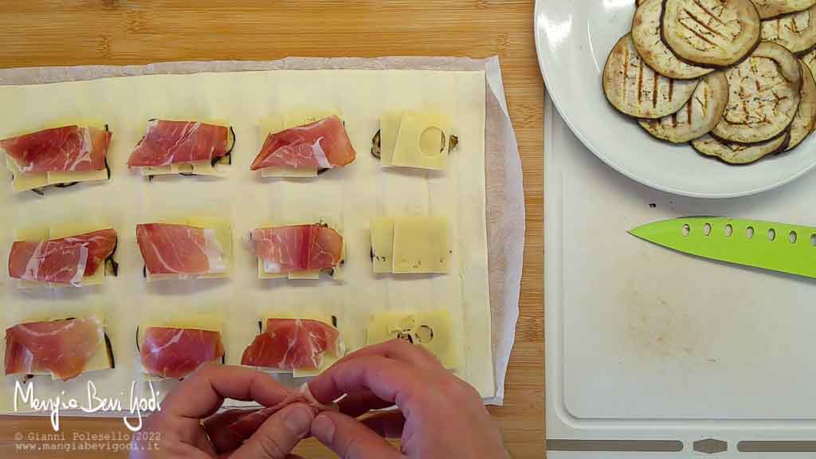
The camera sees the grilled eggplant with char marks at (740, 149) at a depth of 56cm.
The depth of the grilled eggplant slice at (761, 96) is 56cm.
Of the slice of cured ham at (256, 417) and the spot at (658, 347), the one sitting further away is the spot at (658, 347).
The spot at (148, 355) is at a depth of 58cm.
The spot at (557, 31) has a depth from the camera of 58cm.
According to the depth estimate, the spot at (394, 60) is 59cm from the camera.
